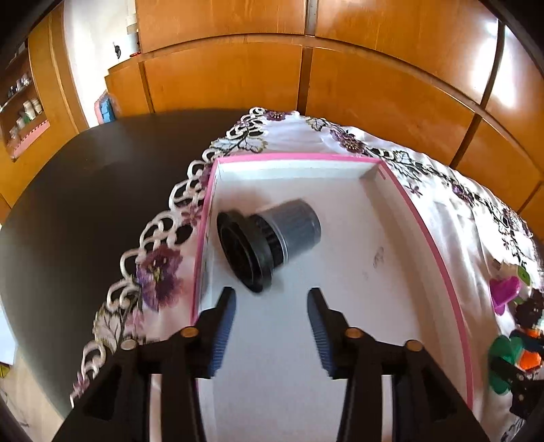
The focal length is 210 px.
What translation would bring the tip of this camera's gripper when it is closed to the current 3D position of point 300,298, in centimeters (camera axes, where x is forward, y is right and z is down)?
(1.6, 2.2, 0.9)

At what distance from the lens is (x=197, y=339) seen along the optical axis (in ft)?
0.223

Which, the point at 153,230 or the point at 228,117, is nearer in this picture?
the point at 153,230

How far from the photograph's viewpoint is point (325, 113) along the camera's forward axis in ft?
1.176

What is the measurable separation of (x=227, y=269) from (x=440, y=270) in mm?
176

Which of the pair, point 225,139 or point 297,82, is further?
point 297,82

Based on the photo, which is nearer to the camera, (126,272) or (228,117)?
(126,272)

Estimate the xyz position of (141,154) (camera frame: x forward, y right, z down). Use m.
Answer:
(0.276, -0.210, -0.137)

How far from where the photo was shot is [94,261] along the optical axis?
163mm

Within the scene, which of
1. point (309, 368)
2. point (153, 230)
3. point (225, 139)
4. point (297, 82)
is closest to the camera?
point (309, 368)

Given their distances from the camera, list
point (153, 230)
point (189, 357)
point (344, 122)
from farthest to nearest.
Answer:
point (344, 122) → point (153, 230) → point (189, 357)

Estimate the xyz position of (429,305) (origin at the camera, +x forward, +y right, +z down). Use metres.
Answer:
(0.137, 0.140, 0.060)

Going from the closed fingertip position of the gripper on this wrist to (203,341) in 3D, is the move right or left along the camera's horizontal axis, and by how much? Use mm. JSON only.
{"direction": "left", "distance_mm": 24}

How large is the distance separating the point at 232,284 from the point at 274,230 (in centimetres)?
5.7

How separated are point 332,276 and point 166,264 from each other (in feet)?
0.452

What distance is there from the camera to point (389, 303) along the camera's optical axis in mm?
143

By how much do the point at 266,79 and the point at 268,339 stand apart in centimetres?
42.6

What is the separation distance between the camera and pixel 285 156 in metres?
0.206

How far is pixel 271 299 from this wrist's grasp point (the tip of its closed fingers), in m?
0.018

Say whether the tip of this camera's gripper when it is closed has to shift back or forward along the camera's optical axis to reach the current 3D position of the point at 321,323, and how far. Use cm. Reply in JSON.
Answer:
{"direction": "back", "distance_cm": 4.7}

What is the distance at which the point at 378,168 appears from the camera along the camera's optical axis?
207mm

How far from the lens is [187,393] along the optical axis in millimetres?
43

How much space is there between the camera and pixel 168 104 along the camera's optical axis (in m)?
0.397

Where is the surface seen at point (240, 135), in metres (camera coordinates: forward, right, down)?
(0.281, -0.044, -0.151)

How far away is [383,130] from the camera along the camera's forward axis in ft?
1.129

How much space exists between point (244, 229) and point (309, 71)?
1.190 ft

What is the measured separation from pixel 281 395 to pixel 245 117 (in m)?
0.381
